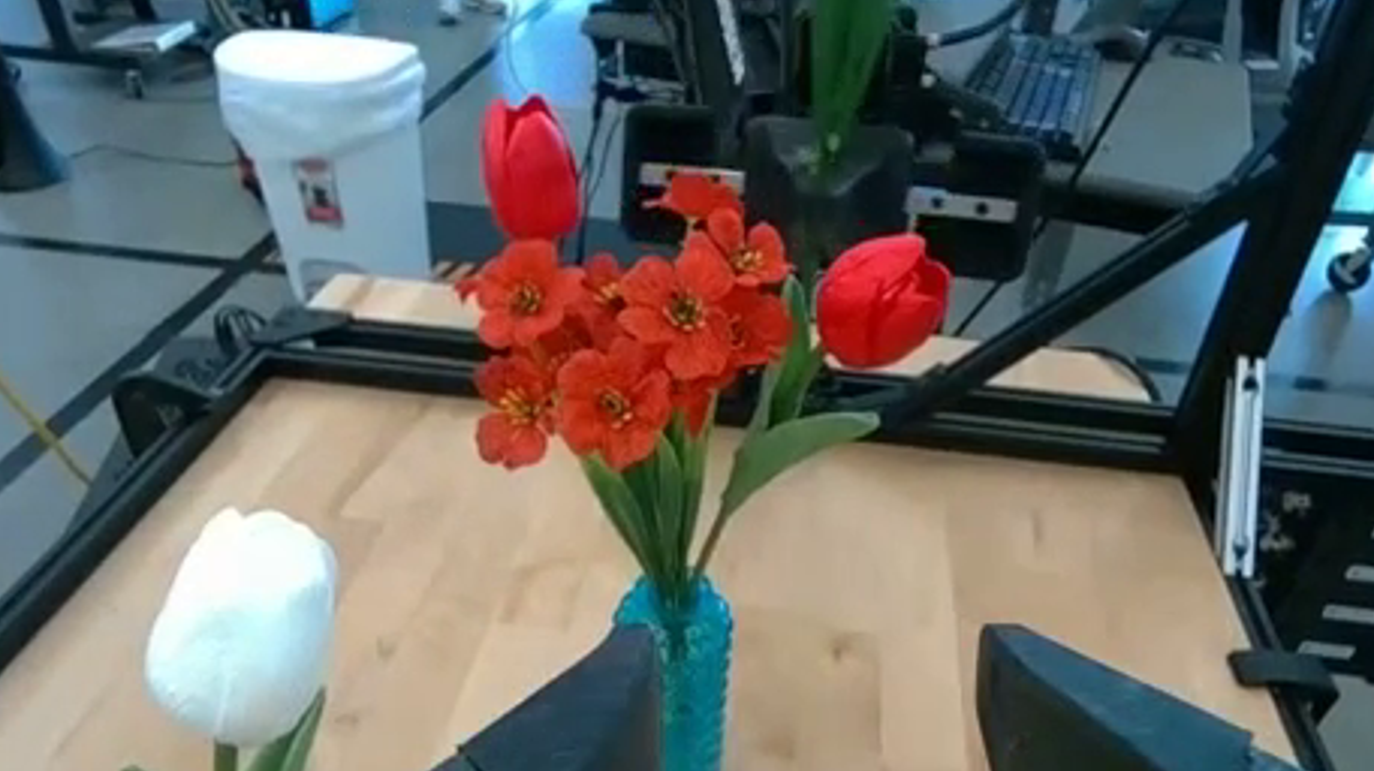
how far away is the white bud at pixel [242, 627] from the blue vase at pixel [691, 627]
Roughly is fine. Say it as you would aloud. ten inches
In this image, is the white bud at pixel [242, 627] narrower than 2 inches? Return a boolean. true
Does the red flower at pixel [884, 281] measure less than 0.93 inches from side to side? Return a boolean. false
